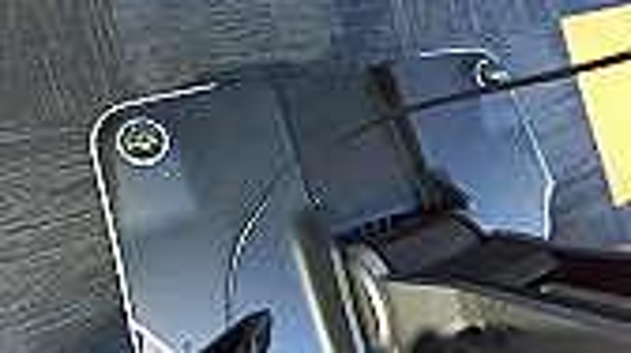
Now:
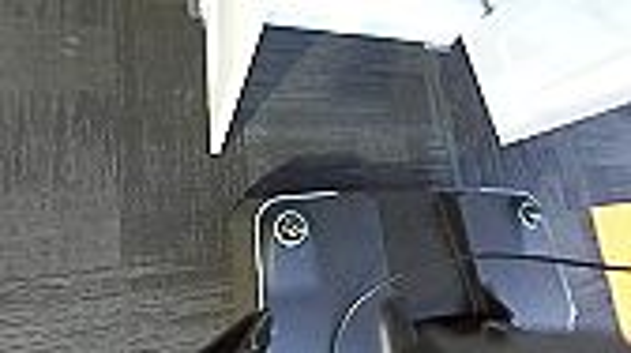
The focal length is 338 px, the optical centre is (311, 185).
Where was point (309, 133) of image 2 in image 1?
[208, 31]
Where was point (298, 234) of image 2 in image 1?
[156, 148]
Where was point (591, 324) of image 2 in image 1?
[579, 200]
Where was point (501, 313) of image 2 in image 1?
[457, 201]
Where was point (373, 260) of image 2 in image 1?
[276, 165]
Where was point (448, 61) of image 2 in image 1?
out of view
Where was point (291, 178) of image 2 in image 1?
hidden
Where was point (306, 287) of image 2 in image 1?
[179, 215]
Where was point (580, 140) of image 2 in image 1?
out of view
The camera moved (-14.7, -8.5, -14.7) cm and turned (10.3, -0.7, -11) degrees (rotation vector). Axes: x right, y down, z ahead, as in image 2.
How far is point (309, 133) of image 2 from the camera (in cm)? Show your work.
Match in image 1: (208, 31)
Lens distortion: small
Corrected for the turn = (208, 31) rotated by (-10.3, 0.7, 11) degrees = (243, 85)
Shift in x = 243 - 309 = -66 px
Pixels from centre = 243 - 311 = -68 px
Depth = (focal length × move right - pixels from centre × move ahead) / shift = (338 × (-14.7) - (-68) × (-14.7)) / (-66) = (-4968.6 - 999.6) / (-66) = -5968.2 / (-66) = 90.4 cm
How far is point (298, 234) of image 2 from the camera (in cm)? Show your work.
Match in image 1: (156, 148)
Lens distortion: small
Corrected for the turn = (156, 148) rotated by (-10.3, 0.7, 11) degrees = (167, 181)
Shift in x = 167 - 298 = -131 px
Pixels from centre = 167 - 311 = -144 px
Depth = (focal length × move right - pixels from centre × move ahead) / shift = (338 × (-14.7) - (-144) × (-14.7)) / (-131) = (-4968.6 - 2116.8) / (-131) = -7085.4 / (-131) = 54.1 cm
